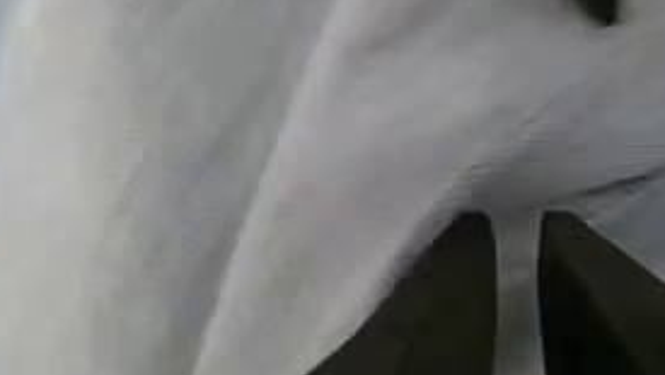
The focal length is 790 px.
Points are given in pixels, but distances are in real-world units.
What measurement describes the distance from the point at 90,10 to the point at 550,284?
0.387ft

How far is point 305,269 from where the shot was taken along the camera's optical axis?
132 millimetres

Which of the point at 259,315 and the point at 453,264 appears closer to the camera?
the point at 453,264

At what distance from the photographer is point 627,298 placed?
7.5cm

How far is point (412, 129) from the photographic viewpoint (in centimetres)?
13.1

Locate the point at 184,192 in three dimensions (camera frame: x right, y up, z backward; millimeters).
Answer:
(-26, -1, -149)

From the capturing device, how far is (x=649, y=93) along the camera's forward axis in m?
0.12

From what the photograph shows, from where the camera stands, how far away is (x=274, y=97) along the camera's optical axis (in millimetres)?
150

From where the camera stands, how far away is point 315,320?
12.8 centimetres

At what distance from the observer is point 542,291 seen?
97 mm

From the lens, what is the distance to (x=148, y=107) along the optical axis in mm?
156

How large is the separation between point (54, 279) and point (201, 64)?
4.8 cm

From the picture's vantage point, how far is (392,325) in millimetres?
73

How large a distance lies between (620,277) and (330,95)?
0.233 ft

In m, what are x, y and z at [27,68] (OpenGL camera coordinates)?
(-0.063, 0.025, -0.172)

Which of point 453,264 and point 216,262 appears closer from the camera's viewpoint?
point 453,264

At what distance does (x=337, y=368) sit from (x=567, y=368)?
33mm

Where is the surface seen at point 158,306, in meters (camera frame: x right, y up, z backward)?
(-0.030, -0.020, -0.144)

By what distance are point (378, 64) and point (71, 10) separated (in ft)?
0.24

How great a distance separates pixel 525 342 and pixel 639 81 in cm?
4.5
